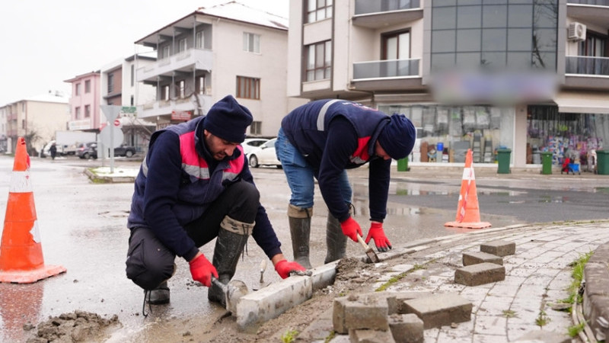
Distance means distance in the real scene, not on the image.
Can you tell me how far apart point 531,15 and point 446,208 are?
19.4 m

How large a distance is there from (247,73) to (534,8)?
64.6 feet

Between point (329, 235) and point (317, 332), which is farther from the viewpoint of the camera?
point (329, 235)

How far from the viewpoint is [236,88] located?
38.1 m

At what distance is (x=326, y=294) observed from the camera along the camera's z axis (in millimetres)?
3531

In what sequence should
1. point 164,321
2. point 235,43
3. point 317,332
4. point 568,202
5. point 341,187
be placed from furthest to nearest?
point 235,43 → point 568,202 → point 341,187 → point 164,321 → point 317,332

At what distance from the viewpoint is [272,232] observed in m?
3.80

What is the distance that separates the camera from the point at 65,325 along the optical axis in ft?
9.89

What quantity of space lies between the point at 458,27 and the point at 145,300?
2542cm

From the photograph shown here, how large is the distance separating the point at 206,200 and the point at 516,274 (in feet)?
7.14

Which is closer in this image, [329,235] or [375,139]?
[375,139]

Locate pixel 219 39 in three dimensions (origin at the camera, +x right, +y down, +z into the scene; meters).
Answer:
(-5.76, -8.96, 37.25)

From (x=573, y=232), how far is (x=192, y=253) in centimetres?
452

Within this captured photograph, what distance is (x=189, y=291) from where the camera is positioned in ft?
12.9

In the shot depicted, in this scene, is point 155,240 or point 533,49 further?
point 533,49

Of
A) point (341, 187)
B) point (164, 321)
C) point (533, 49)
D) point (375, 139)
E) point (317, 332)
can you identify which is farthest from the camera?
point (533, 49)

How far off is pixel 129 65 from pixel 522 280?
5519cm

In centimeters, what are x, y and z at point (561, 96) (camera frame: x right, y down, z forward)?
(1230, -359, 2630)

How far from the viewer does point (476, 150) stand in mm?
27203

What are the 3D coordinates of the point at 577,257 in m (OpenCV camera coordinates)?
(2.19, 0.69, 4.41)

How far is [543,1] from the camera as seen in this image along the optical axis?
1006 inches

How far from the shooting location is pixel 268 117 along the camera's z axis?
39250 mm

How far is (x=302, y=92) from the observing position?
3161cm
